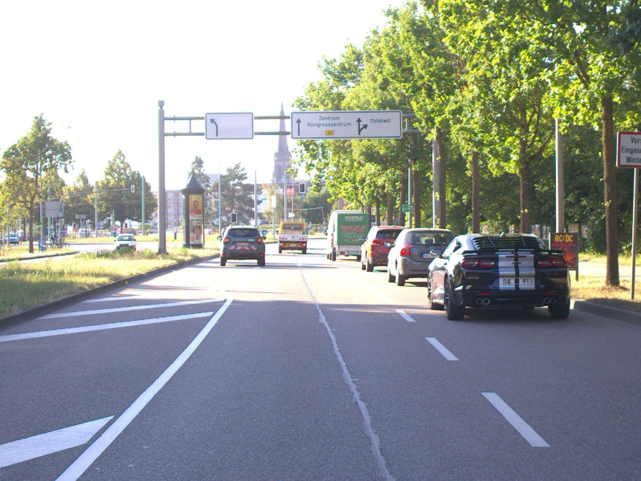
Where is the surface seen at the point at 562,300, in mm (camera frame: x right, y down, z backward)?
(3527, 871, -20176)

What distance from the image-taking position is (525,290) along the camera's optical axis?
20.0m

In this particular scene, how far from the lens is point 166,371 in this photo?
46.7ft

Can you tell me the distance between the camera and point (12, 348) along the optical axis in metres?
16.9

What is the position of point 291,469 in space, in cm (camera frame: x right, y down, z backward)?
(-18, 142, -867)

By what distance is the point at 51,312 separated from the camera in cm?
2232

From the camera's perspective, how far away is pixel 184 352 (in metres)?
16.4

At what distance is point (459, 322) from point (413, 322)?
70 centimetres

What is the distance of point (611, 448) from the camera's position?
9.47 metres

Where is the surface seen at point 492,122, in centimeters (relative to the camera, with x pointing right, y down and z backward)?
(478, -325, -3842)

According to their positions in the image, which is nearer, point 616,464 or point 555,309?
point 616,464

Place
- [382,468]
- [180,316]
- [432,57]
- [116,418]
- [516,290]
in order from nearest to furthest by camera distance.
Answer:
1. [382,468]
2. [116,418]
3. [516,290]
4. [180,316]
5. [432,57]

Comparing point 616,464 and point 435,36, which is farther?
point 435,36

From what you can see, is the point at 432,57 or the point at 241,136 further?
the point at 241,136

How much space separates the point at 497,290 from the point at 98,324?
589cm

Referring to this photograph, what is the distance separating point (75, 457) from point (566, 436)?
355 centimetres

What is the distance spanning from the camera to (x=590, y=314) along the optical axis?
20.9 m

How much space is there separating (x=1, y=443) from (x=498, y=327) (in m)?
11.7

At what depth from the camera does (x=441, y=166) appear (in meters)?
68.2

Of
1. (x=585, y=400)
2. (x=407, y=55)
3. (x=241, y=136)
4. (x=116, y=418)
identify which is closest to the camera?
(x=116, y=418)

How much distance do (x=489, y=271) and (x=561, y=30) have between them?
755 cm

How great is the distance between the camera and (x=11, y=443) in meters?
9.63

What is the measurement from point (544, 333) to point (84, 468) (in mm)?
11529
